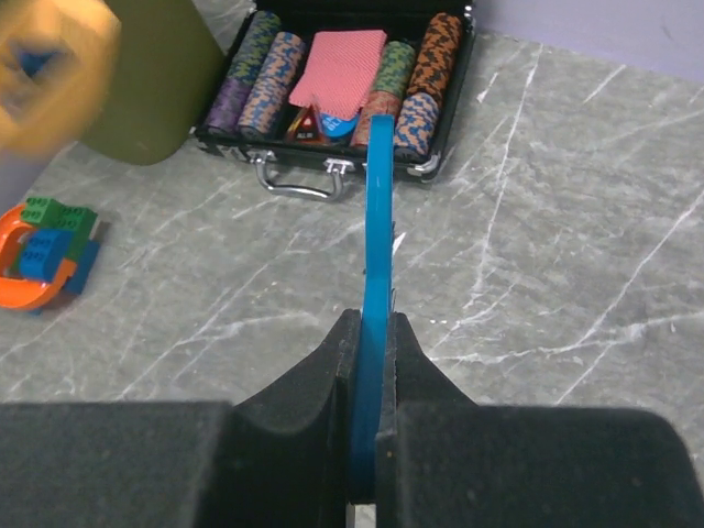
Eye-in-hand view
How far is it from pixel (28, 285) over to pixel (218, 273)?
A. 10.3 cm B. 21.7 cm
B. 21.7 cm
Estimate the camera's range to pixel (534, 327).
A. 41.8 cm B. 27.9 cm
A. 41.8 cm
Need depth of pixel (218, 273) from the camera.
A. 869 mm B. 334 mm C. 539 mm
C. 539 mm
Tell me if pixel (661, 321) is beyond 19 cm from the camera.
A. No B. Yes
B. Yes
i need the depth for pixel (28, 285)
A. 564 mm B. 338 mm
A. 564 mm
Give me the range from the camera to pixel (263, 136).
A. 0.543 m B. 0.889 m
A. 0.543 m
